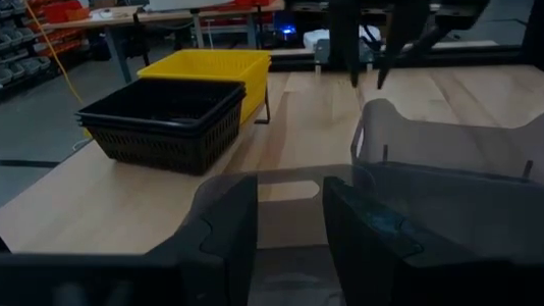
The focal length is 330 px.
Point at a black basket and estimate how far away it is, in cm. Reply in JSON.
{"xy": [163, 124], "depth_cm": 31.0}
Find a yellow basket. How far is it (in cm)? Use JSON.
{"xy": [230, 65], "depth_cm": 50.0}
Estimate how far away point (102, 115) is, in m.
0.337
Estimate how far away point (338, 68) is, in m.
0.731
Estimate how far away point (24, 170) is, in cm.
212.7
